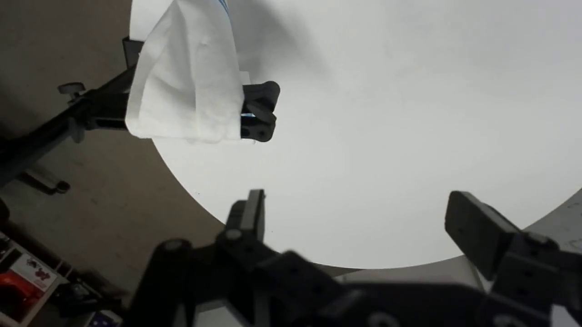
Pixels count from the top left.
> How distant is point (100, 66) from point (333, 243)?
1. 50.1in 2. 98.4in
1
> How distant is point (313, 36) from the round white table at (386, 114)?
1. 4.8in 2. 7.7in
2
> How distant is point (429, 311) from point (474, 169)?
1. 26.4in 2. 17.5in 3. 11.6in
1
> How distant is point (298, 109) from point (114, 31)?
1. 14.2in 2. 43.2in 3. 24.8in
2
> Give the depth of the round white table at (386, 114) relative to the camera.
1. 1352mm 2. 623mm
2
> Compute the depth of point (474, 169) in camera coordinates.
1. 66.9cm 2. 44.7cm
1
